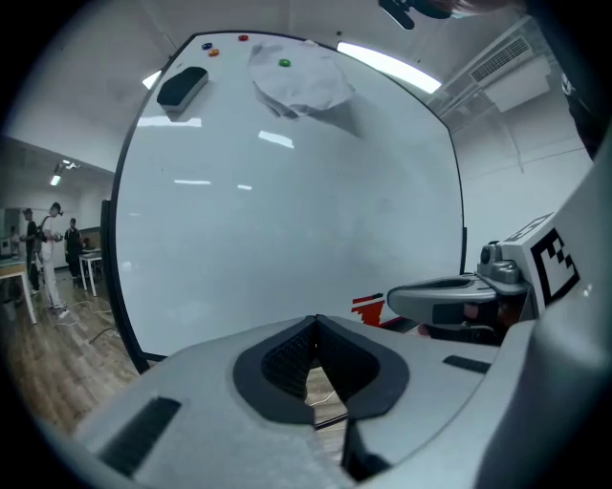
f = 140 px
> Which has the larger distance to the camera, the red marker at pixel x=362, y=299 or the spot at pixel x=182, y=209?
the red marker at pixel x=362, y=299
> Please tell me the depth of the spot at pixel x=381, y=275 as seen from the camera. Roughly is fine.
about 33 centimetres
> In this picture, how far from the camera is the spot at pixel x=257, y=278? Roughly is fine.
about 24 centimetres
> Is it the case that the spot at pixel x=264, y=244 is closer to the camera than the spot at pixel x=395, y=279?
yes
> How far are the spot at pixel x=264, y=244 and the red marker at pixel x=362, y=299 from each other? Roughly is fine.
about 26 centimetres
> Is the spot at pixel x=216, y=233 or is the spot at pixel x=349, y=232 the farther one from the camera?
the spot at pixel x=349, y=232
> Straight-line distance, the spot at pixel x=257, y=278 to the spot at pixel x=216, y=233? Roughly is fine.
about 10 centimetres
